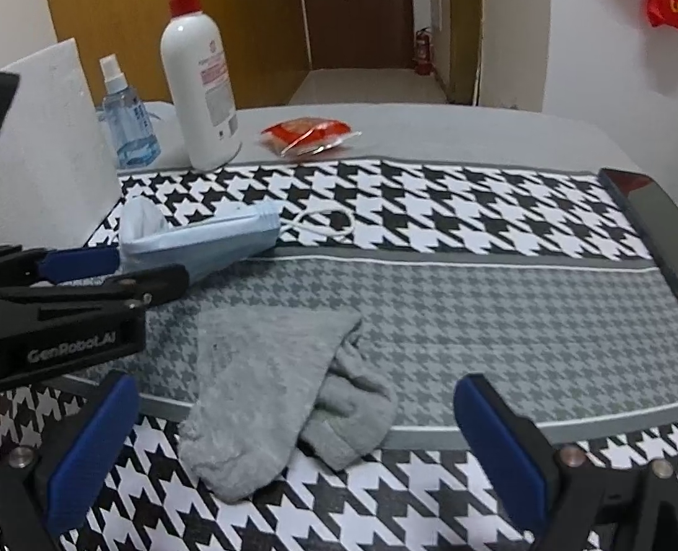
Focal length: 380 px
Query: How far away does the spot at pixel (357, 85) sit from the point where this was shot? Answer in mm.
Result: about 2938 millimeters
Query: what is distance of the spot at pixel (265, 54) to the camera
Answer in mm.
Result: about 2074 millimeters
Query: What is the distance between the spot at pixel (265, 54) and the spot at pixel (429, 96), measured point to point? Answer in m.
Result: about 1.314 meters
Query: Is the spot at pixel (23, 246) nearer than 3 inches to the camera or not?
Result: nope
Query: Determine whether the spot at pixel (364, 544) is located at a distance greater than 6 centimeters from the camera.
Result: yep
